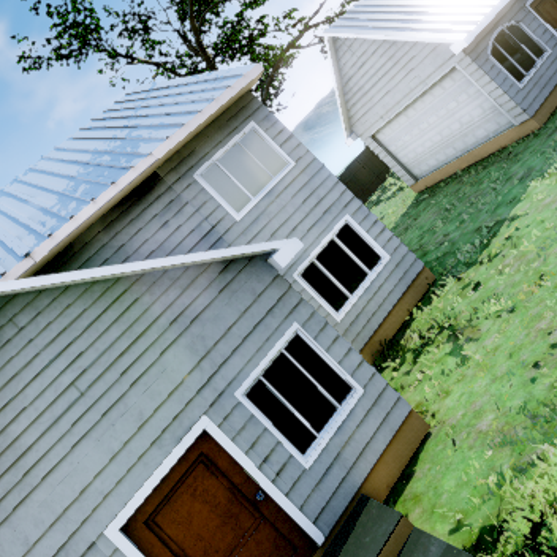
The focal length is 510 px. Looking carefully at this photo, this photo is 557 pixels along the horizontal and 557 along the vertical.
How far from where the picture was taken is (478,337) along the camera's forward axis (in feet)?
29.3

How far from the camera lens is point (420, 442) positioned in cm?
794

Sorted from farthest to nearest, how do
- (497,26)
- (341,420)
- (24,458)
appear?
1. (497,26)
2. (341,420)
3. (24,458)

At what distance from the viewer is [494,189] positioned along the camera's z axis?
13741 mm

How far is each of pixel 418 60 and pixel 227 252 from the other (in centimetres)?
1140

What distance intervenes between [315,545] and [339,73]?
15.0 m

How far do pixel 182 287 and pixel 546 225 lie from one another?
7125 mm

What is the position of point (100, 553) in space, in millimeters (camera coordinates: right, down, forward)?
(-2117, 3152, 6305)

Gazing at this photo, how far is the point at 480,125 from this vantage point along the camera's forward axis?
51.8 feet

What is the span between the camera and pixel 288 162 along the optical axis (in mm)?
11305

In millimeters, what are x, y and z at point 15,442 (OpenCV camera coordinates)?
(-3173, 1920, 6155)

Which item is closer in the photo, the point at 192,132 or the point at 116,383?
the point at 116,383

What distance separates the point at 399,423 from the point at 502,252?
469 centimetres

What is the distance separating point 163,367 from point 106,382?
74 cm

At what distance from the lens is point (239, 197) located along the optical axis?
10.8 meters

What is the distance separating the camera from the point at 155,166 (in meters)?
10.0

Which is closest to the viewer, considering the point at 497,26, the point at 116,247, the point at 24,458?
the point at 24,458

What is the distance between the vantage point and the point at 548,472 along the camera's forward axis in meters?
5.97

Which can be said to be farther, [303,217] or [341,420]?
[303,217]

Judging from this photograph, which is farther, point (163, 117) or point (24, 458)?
point (163, 117)

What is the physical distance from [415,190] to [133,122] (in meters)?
11.9

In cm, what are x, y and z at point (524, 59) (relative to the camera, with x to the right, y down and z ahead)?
(718, -650, 1475)

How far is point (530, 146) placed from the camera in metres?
14.1
